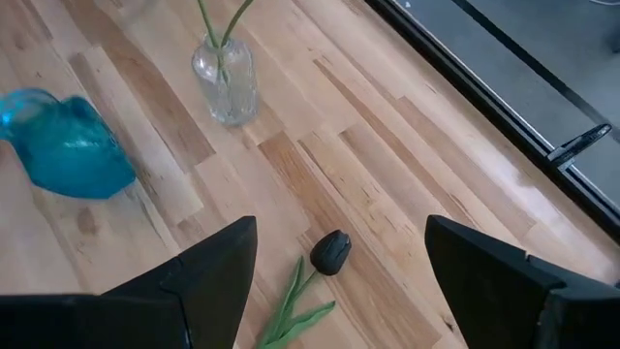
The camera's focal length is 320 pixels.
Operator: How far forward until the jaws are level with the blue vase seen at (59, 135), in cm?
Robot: 15.3cm from the fingertips.
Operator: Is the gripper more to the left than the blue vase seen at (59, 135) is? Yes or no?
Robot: No.
